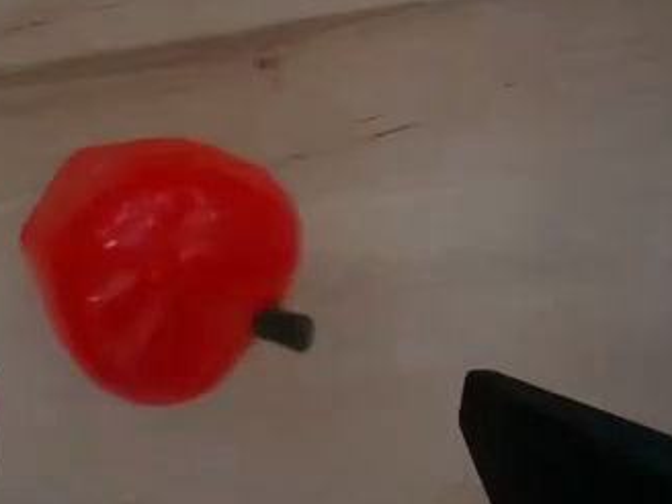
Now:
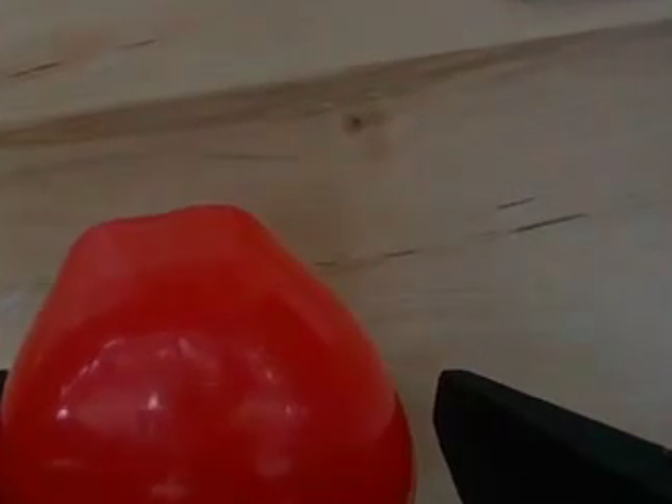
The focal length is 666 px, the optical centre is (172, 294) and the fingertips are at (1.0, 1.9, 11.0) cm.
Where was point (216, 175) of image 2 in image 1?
[166, 102]
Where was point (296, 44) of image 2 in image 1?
[219, 7]
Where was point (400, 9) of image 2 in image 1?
out of view
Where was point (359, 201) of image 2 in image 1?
[267, 119]
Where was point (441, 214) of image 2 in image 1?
[323, 127]
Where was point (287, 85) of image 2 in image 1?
[215, 37]
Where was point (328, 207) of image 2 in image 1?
[246, 124]
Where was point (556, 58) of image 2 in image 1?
[391, 20]
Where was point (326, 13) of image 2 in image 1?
out of view
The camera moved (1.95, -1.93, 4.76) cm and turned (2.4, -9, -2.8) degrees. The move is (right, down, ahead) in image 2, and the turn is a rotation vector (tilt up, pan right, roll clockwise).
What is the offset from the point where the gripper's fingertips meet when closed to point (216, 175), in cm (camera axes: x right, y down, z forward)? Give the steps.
Same point in image 1: (166, 102)
Lens distortion: small
Without the rotation = (166, 102) rotated by (-2.4, 9, 2.8) degrees = (280, 132)
Disparity in x = 280 - 216 = 64 px
Pixels from centre = 280 - 172 = 108 px
Depth = (focal length * move right - pixels from centre * move ahead) / disparity = (666 * 1.95 - 108 * 4.76) / 64 = (1298.7 - 514.08) / 64 = 784.62 / 64 = 12.3 cm
Right of the camera = (x - centre x) * depth / focal length = (216 - 172) * 12.3 / 666 = 0.8 cm
Down from the camera = (y - centre y) * depth / focal length = (175 - 294) * 12.3 / 666 = -2.2 cm
Offset = (right, down, depth) - fingertips = (0.8, -2.2, 12.3) - (1.0, 1.9, 11.0) = (-0.2, -4.1, 1.3) cm
If I closed now, would that point be between the fingertips? no
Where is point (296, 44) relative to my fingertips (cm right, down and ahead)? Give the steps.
Same point in image 1: (219, 7)
Lens distortion: small
Without the rotation = (219, 7) rotated by (-2.4, 9, 2.8) degrees = (338, 38)
Disparity in x = 338 - 296 = 42 px
Pixels from centre = 338 - 172 = 166 px
Depth = (focal length * move right - pixels from centre * move ahead) / disparity = (666 * 1.95 - 166 * 4.76) / 42 = (1298.7 - 790.16) / 42 = 508.54 / 42 = 12.1 cm
Right of the camera = (x - centre x) * depth / focal length = (296 - 172) * 12.1 / 666 = 2.3 cm
Down from the camera = (y - centre y) * depth / focal length = (44 - 294) * 12.1 / 666 = -4.5 cm
Offset = (right, down, depth) - fingertips = (2.3, -4.5, 12.1) - (1.0, 1.9, 11.0) = (1.3, -6.4, 1.1) cm
If I closed now, would that point be between the fingertips? no
